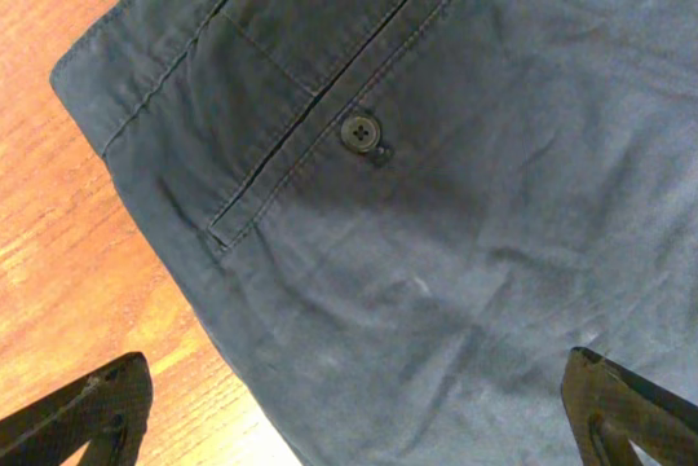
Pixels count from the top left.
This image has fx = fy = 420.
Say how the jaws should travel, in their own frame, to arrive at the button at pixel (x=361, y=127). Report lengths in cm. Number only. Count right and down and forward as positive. 0.3, -4.0, 9.5
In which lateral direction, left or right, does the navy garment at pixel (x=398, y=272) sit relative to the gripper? right
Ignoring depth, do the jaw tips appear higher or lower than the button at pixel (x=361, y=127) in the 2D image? Lower.
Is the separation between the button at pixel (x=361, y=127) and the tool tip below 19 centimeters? Yep.
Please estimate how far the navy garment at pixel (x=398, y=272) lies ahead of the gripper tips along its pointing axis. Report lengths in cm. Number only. 7.3
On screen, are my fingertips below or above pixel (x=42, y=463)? Above.
